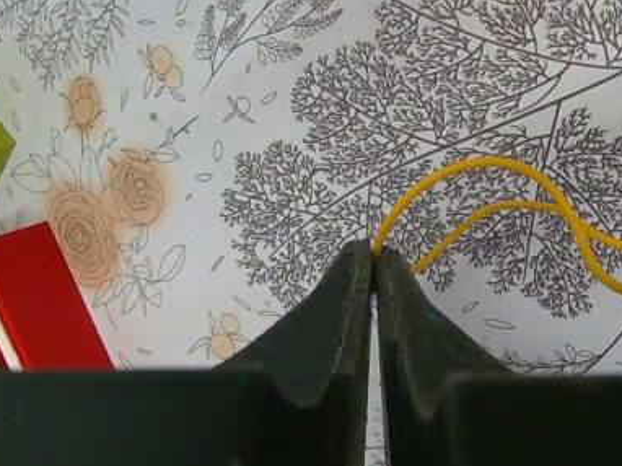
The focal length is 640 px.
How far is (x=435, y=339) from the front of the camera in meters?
0.090

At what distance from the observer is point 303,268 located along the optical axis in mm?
217

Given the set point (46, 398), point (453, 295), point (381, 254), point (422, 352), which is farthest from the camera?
point (453, 295)

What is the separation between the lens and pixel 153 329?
266 millimetres

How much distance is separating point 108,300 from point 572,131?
198 millimetres

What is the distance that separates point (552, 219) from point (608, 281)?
0.021 metres

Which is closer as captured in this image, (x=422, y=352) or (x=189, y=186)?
(x=422, y=352)

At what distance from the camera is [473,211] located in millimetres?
179

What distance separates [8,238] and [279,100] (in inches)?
5.29

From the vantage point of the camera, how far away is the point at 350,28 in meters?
0.182

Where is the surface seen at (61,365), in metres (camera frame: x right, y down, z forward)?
(-0.099, 0.052, 0.270)

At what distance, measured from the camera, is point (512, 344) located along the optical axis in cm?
18.5

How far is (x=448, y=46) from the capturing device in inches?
6.65

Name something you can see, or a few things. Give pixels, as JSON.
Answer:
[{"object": "yellow wire", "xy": [575, 224]}]

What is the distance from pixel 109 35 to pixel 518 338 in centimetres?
17.4

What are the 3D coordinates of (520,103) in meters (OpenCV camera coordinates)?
(0.056, -0.034, 0.163)

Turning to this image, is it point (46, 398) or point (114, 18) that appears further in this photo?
point (114, 18)

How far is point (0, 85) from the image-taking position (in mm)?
273
